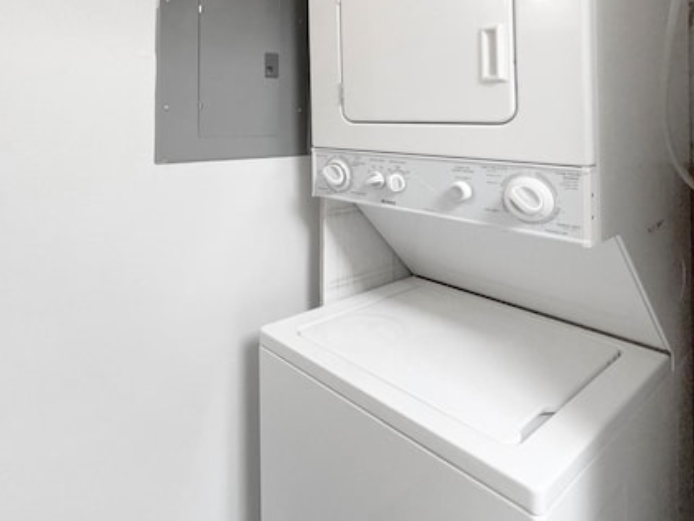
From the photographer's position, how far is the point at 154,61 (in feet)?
5.86

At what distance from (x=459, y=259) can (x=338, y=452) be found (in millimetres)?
892

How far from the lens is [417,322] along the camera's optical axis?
6.54 feet

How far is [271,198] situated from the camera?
2.17 meters

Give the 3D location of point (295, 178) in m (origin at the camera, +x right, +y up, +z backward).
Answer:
(-0.21, 0.33, -2.24)

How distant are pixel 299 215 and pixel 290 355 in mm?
715

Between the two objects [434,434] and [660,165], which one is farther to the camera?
[660,165]

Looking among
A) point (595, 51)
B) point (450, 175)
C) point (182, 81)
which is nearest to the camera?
point (595, 51)

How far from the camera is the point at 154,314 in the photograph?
6.17ft

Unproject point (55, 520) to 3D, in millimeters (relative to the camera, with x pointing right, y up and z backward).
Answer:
(-964, -858, -1696)

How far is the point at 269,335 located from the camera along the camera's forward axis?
6.16ft

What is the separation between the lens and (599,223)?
1321 mm

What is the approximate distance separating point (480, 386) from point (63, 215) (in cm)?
135

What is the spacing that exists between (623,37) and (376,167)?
734mm

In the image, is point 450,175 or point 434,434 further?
point 450,175

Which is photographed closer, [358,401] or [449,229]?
[358,401]

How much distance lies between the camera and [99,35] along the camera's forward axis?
1.67m

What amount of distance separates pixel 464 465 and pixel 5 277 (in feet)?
4.50

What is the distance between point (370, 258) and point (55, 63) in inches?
53.1

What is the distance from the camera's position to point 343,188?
1884 mm

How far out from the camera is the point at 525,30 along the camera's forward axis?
136 centimetres

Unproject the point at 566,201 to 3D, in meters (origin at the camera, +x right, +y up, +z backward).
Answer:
(0.52, 0.14, -1.33)

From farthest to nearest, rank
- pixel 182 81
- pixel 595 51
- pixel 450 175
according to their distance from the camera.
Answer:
pixel 182 81, pixel 450 175, pixel 595 51
